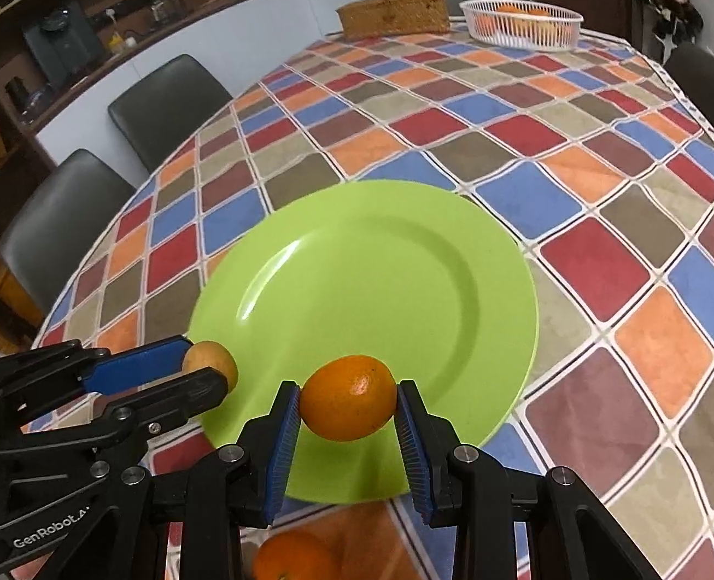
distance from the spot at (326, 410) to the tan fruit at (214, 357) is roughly 2.6 inches
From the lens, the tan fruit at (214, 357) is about 5.6 inches away.
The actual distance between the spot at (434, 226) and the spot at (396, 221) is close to 1.1 inches.
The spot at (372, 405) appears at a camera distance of 4.2 inches.
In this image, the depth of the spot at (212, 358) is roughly 5.6 inches.
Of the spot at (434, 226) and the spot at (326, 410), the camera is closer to the spot at (326, 410).
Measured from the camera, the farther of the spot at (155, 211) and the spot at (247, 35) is the spot at (247, 35).
